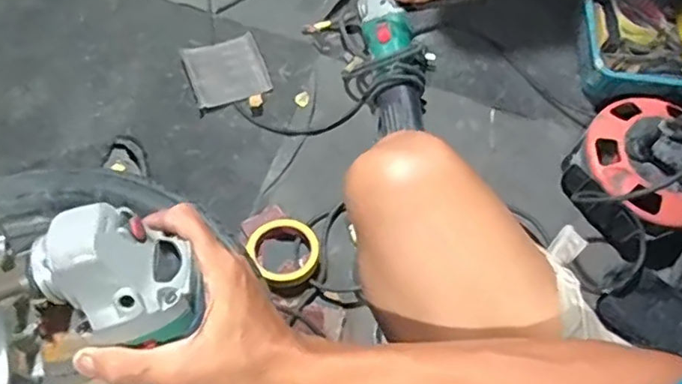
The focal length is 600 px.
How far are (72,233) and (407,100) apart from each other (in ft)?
2.05

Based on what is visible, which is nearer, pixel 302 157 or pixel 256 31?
pixel 302 157

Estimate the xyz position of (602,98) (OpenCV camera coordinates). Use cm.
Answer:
(40.7, -14.6, 92.5)

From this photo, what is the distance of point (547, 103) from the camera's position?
96.3cm

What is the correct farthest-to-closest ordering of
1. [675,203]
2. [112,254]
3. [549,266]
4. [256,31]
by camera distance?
[256,31] > [675,203] > [549,266] > [112,254]

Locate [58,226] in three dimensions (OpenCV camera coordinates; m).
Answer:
(-0.162, 0.020, 0.343)

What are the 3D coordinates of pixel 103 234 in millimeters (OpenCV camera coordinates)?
(-135, 24, 339)

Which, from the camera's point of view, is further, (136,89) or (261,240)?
(136,89)

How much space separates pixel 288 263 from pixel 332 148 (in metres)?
0.20

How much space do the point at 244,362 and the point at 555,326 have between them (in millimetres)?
208

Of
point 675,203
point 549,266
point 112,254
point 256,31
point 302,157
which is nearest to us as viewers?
point 112,254

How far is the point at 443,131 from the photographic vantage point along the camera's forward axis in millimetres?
908

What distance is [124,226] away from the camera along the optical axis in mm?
358

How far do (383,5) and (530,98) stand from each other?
28.5 centimetres

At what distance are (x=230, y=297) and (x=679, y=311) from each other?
2.182ft

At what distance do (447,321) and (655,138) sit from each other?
0.54 metres

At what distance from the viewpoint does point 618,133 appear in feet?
2.71

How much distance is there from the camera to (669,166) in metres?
0.80

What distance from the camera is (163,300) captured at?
0.35 m

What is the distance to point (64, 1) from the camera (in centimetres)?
100.1

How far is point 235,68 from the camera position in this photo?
0.96 meters

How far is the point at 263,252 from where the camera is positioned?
0.82 meters
